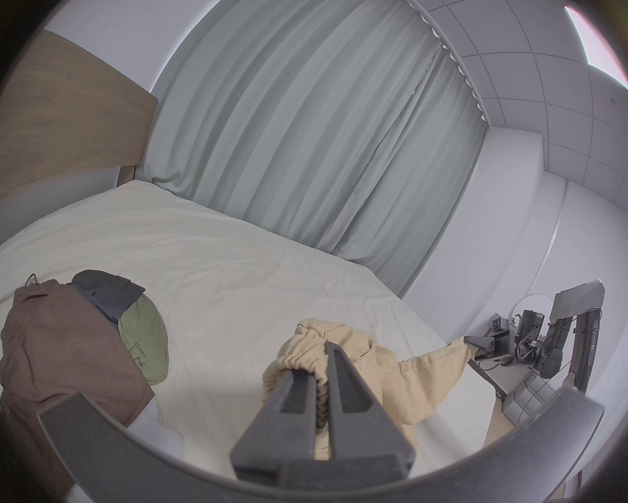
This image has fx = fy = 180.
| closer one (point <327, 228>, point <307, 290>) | point <307, 290> |
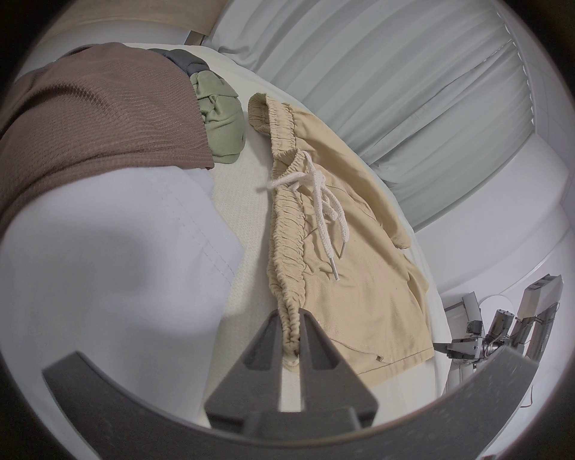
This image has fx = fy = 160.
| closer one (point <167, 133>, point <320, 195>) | point <167, 133> |
